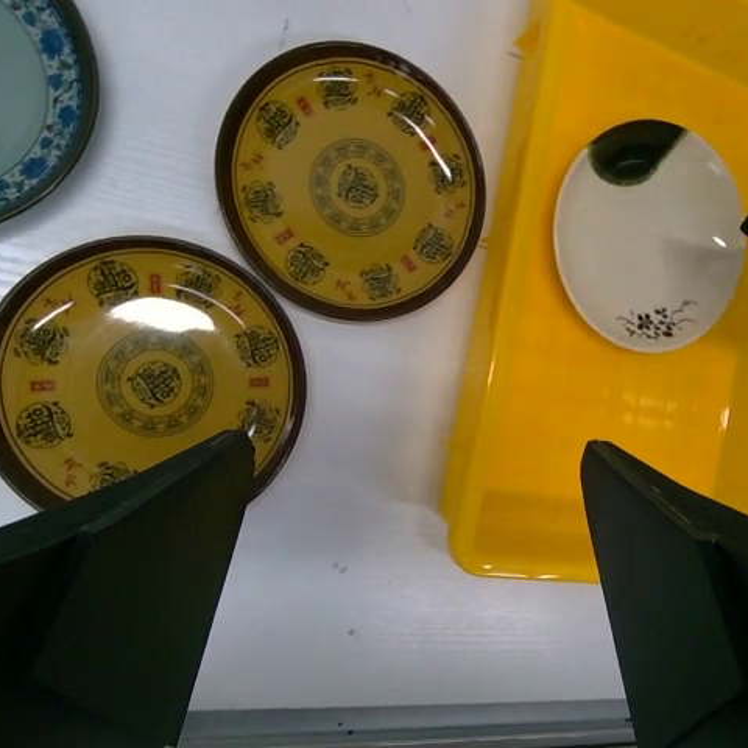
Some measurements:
What is the depth gap between the gripper fingertips and the blue-patterned plate at (17,58), along the approach direction only? roughly 21.2 centimetres
How far does the arm still need to advance before the fingertips are even with the yellow plastic bin at (744,74)? roughly 36.9 centimetres
If we only count the gripper's forward direction, how far is the cream plate at (650,250) from the fingertips? roughly 25.4 centimetres
Quick one: lateral offset from the jaws to the blue-patterned plate at (17,58)? 19.2 centimetres left
For alignment with the cream plate at (650,250), would you move the gripper left or right? right
